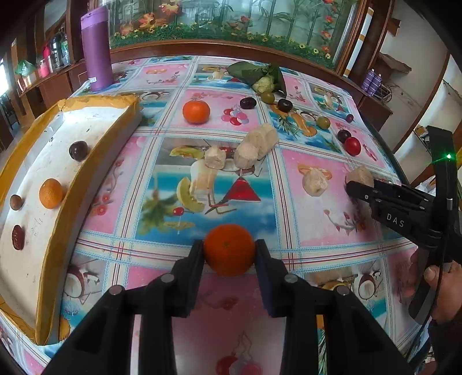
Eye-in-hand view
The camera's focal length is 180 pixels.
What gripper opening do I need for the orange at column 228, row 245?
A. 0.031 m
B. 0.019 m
A.
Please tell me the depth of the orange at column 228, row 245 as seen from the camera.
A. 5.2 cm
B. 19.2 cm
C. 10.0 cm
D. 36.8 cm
C.
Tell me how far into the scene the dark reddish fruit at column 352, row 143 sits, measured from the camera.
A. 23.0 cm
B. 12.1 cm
A.
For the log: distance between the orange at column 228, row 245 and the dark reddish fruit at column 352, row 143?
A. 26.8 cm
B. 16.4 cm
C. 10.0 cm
A.
